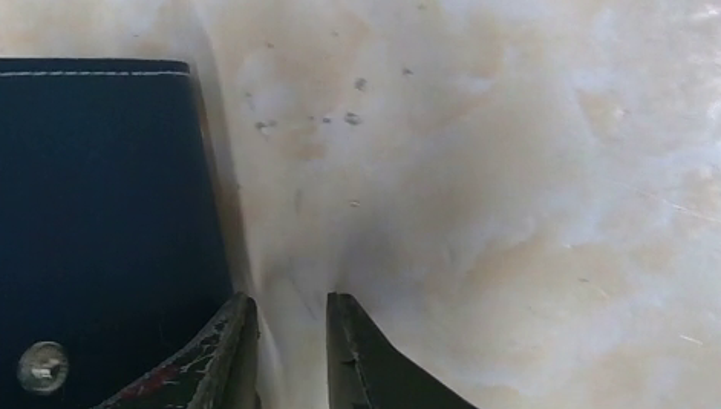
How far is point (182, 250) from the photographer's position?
0.461 ft

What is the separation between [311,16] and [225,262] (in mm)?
59

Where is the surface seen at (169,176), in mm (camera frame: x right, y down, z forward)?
(-41, -6, 138)

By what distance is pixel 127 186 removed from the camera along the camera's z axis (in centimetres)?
12.9

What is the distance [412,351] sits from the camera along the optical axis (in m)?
0.150

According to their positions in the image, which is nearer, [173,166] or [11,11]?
[173,166]

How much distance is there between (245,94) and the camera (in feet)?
0.491

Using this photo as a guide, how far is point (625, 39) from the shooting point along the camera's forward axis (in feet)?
0.419

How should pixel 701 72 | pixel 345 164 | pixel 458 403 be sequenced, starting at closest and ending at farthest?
pixel 458 403
pixel 701 72
pixel 345 164

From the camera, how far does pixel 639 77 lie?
128mm

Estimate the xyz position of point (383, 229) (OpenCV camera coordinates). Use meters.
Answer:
(0.005, 0.005, 0.147)

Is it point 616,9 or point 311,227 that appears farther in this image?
point 311,227

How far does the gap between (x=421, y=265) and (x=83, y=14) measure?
101mm

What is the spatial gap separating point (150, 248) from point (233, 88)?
0.042 metres

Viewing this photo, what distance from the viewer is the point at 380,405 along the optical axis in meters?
0.084

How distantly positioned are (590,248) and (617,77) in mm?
34

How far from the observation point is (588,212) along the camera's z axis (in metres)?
0.135

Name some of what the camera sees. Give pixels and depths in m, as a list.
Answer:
- closed outer cover (14, 209): 0.109 m
